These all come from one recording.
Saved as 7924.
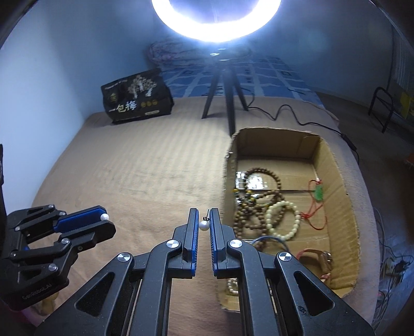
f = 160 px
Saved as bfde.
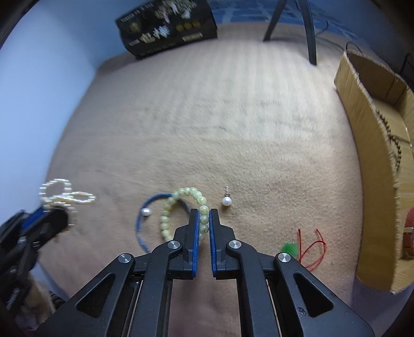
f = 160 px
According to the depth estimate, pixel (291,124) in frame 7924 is 14.0in from the camera.
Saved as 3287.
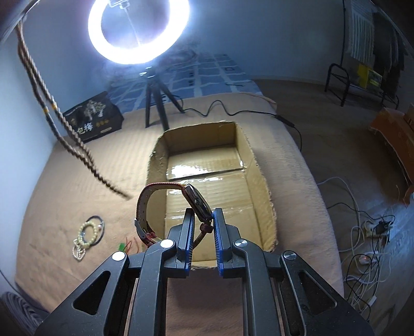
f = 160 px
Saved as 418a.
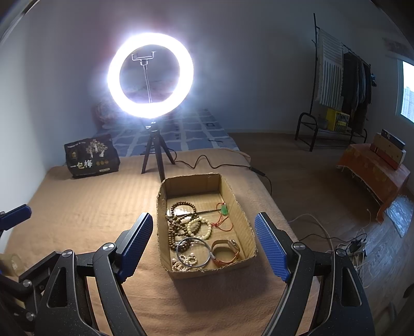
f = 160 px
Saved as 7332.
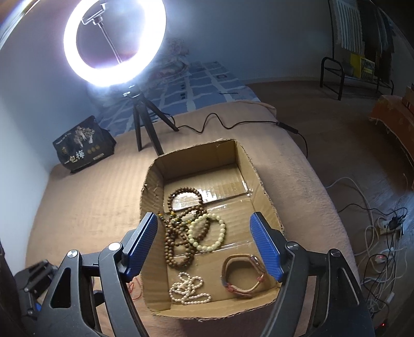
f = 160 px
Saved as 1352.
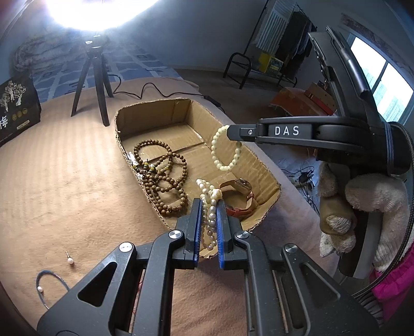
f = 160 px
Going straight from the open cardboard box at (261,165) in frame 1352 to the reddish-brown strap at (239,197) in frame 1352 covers 2.5in.
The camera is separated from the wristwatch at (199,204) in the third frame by 4.3in.
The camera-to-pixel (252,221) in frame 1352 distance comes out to 7.5in.
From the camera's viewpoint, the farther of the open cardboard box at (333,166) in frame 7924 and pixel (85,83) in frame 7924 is pixel (85,83) in frame 7924.
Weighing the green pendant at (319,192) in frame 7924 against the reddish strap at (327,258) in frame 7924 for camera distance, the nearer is the reddish strap.
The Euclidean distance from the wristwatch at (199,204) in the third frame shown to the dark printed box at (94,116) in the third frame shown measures 21.9in.
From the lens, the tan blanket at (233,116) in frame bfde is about 7.0in away.
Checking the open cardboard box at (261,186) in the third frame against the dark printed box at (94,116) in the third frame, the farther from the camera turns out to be the dark printed box.
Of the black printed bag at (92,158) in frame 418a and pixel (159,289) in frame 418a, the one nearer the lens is pixel (159,289) in frame 418a.
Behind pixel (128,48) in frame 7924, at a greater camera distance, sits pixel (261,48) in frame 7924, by 13.9in.
